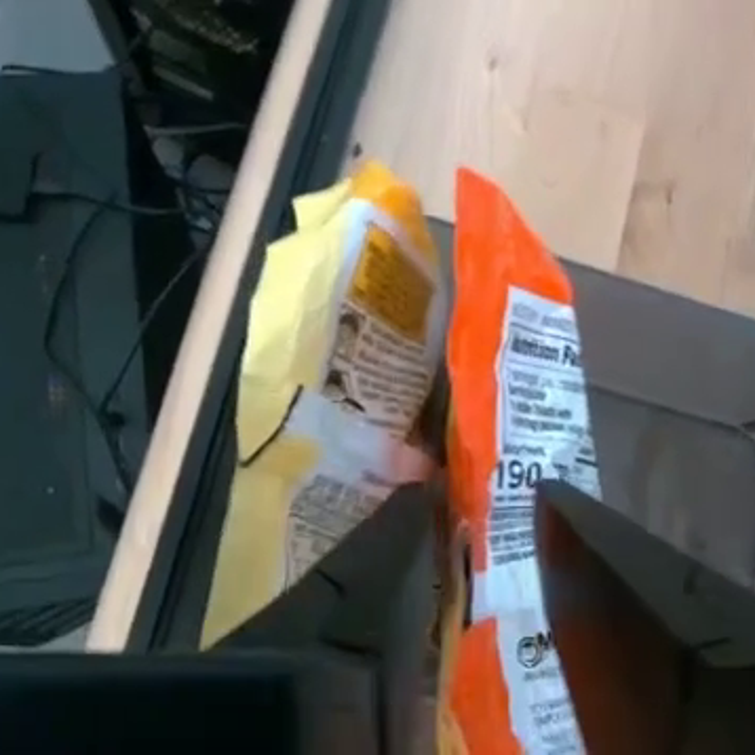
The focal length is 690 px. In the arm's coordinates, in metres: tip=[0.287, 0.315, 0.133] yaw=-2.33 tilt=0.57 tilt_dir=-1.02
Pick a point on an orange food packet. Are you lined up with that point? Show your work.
Orange food packet: pixel (511, 418)
Spot straight below the gripper: (468, 502)
Error right in the image ≈ 0.010 m
Error up in the image ≈ 0.015 m
Image right, in the arm's axes = (cos(yaw), sin(yaw)) = (cos(-2.33), sin(-2.33)) = (-0.688, -0.725)
Image up, in the arm's axes = (-sin(yaw), cos(yaw)) = (0.725, -0.688)
Move = error right · image right + error up · image up = 0.010 · (-0.688, -0.725) + 0.015 · (0.725, -0.688) = (0.004, -0.018) m
Goal = tip + move = (0.287, 0.315) + (0.004, -0.018) = (0.291, 0.297) m
Length of the move = √(0.004² + (-0.018)²) = 0.018 m
Lined up (within 0.02 m)? 0.018 < 0.02, so yes
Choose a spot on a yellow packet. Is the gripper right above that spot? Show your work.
Yellow packet: pixel (334, 357)
Spot straight below the gripper: (468, 502)
Error right in the image ≈ -0.023 m
Error up in the image ≈ 0.023 m
Image right, in the arm's axes = (cos(yaw), sin(yaw)) = (cos(-2.33), sin(-2.33)) = (-0.688, -0.725)
Image up, in the arm's axes = (-sin(yaw), cos(yaw)) = (0.725, -0.688)
Move = error right · image right + error up · image up = -0.023 · (-0.688, -0.725) + 0.023 · (0.725, -0.688) = (0.032, 0.001) m
Goal = tip + move = (0.287, 0.315) + (0.032, 0.001) = (0.319, 0.316) m
Length of the move = √(0.032² + 0.001²) = 0.032 m
Lined up (within 0.02 m)? 0.032 ≥ 0.02, so no
